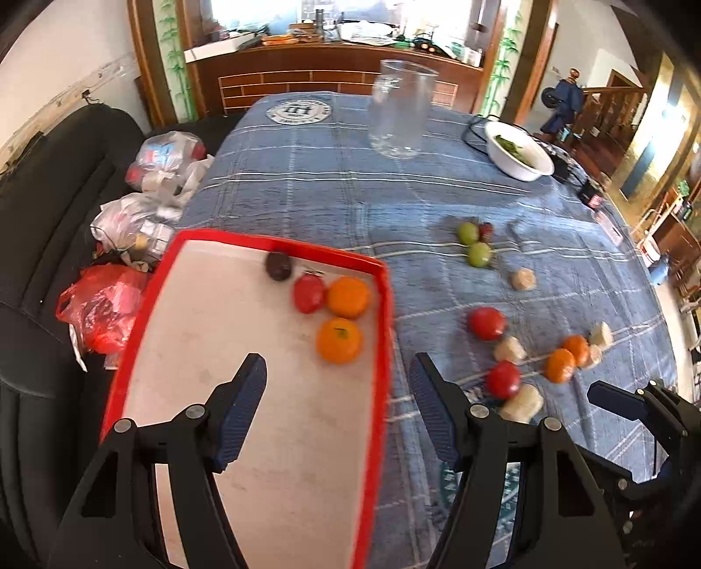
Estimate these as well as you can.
* **the red tomato at (x=309, y=293) z distance from camera:** 21.4 cm
* **the red-rimmed tray at (x=386, y=306) depth value:** 21.8 cm
* **depth order the spot at pixel (x=498, y=324) vs the spot at pixel (x=493, y=145) - farther:** The spot at pixel (x=493, y=145)
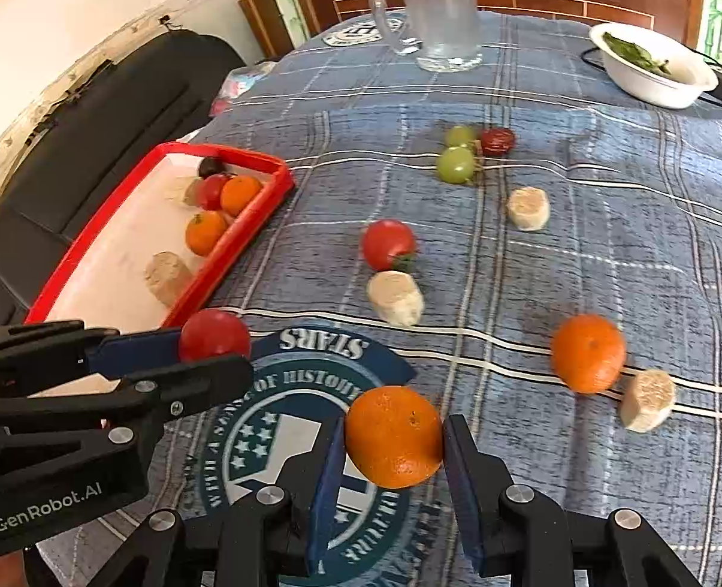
* **the orange at (x=395, y=436) z distance from camera:** 10.7 cm
* **the spot at pixel (x=204, y=161) depth value:** 30.4 cm
* **depth order the spot at pixel (x=133, y=336) vs the spot at pixel (x=295, y=545) - farther:** The spot at pixel (x=133, y=336)
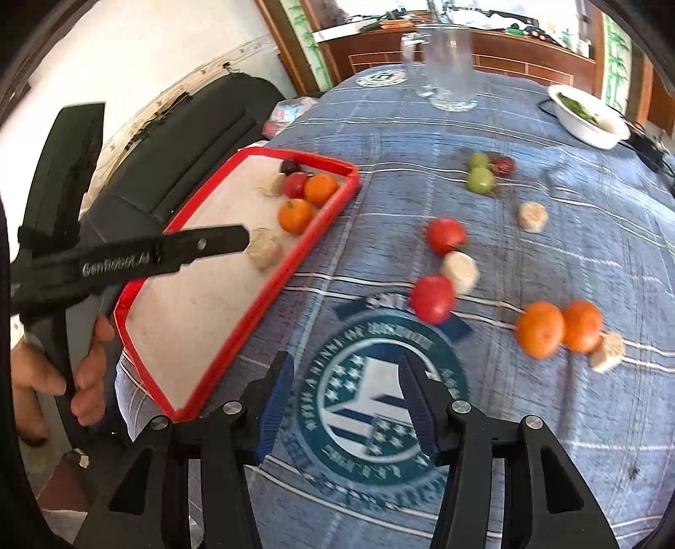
* **the red-rimmed tray at (x=295, y=258) z distance from camera:** 21.6 cm
* **the round emblem at (x=379, y=405) depth value:** 16.1 cm
* **depth order the spot at pixel (x=390, y=342) vs the spot at pixel (x=298, y=322) - farther:** The spot at pixel (x=298, y=322)
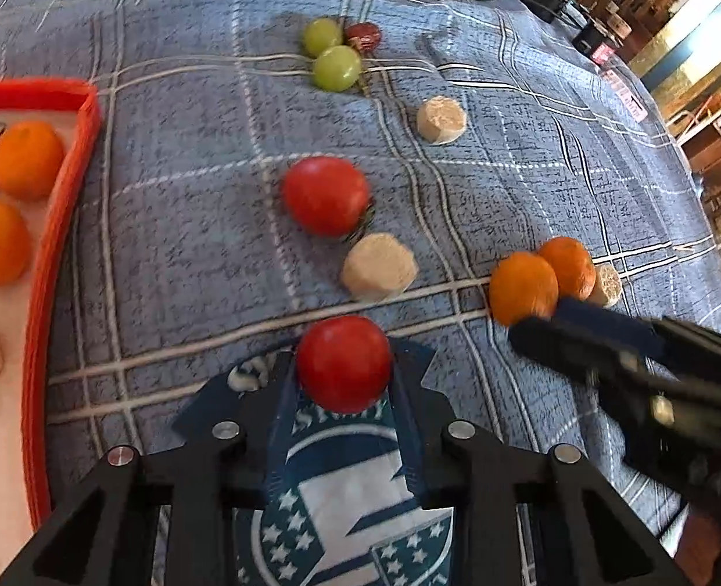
* **the spot at pixel (x=104, y=416) z distance from camera:** 9.9 cm
* **the spot at pixel (x=592, y=441) depth value:** 16.1 cm
* **depth order the spot at pixel (x=493, y=486) vs the red tray at (x=70, y=191) - farther:** The red tray at (x=70, y=191)
